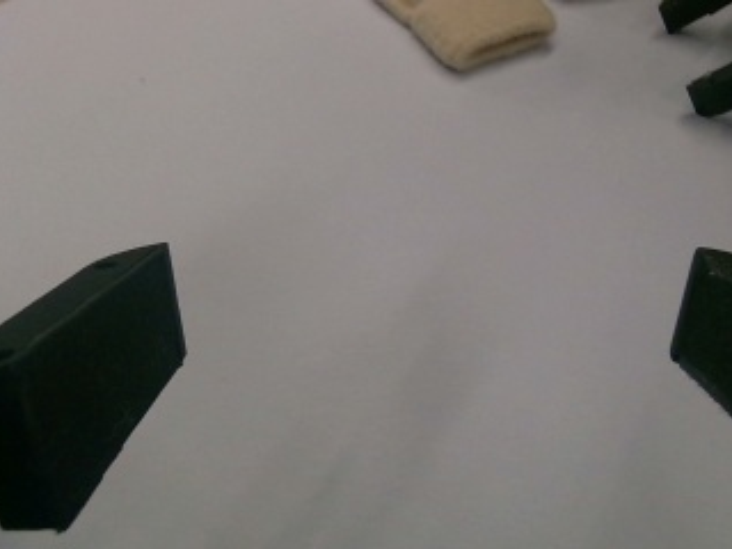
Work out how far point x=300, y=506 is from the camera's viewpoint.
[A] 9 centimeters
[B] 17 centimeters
B
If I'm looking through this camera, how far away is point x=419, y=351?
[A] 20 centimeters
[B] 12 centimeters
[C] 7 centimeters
A
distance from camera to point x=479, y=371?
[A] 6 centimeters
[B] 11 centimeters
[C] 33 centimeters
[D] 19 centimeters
D
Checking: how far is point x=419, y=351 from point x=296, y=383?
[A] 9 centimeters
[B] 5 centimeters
B
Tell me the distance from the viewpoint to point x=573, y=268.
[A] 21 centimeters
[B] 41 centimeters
A
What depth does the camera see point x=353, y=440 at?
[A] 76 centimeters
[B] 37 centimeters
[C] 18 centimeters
C
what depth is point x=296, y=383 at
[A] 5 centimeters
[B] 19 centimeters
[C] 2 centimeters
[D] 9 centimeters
B
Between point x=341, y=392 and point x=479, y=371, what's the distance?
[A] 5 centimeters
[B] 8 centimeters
A
